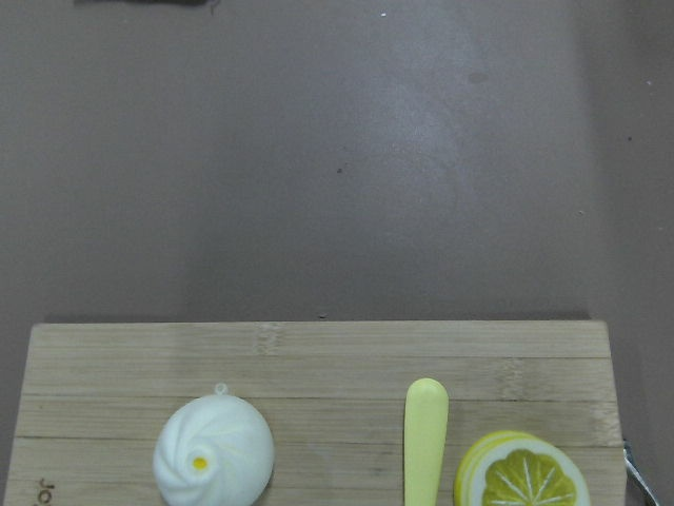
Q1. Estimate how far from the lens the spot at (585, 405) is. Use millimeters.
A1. Roughly 255 millimeters from the viewpoint.

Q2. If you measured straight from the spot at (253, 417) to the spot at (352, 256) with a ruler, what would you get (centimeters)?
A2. Around 11.1 centimeters.

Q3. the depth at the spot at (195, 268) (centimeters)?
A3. Looks like 30.9 centimeters.

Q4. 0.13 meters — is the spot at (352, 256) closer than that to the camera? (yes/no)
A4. no

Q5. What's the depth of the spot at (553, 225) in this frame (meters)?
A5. It's 0.298 meters away.

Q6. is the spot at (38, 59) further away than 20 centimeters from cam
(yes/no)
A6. yes

